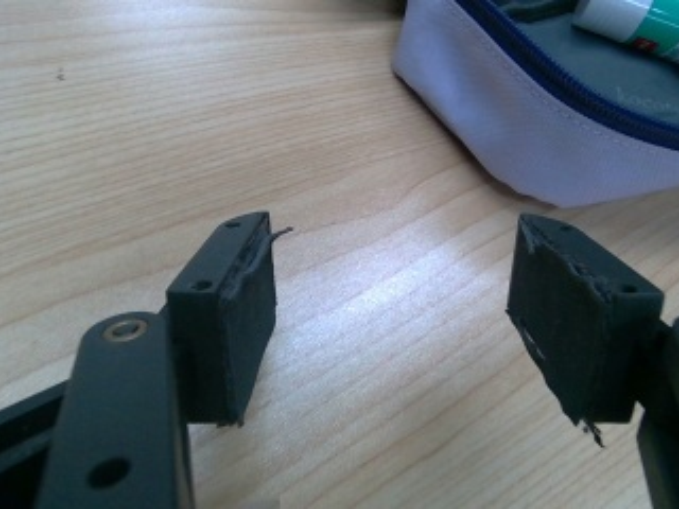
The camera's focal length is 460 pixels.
Query: depth from camera for the spot at (x=584, y=408)
Result: 7.6 centimetres
Query: If I'm looking through this camera, how far away is the pencil case at (x=552, y=149)?
Result: 13.7 centimetres
Query: Looking at this photo, what's the depth of the spot at (x=215, y=340)?
Result: 7.4 centimetres
Query: So how far away from us is the spot at (x=211, y=168) in this picture?
Result: 14.5 centimetres
Query: Straight-line distance, the spot at (x=325, y=476) to the spot at (x=211, y=168)?
Result: 9.4 centimetres
Query: Is the spot at (x=221, y=151) less than 7 centimetres out from the lens?
Result: No
